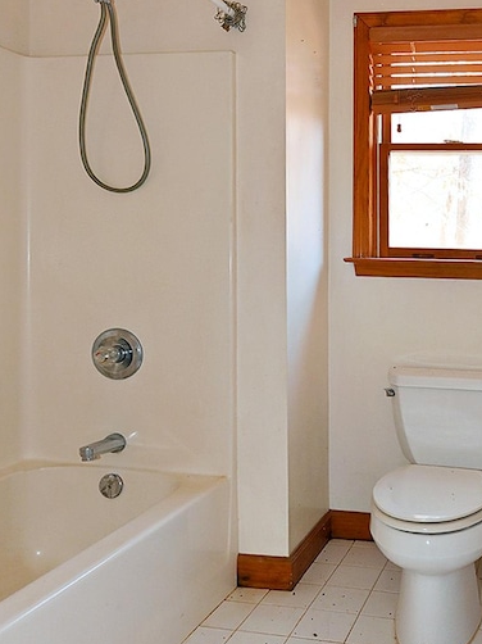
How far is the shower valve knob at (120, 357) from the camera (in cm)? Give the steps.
Edge pixels: (117, 328), (117, 381)
True size ≈ 18.2 cm
Apparent size = 381 - 328 = 53 px
Focal length ≈ 910 px
Depth = focal length × true size / apparent size = 910 × 18.2 / 53 = 312.5 cm
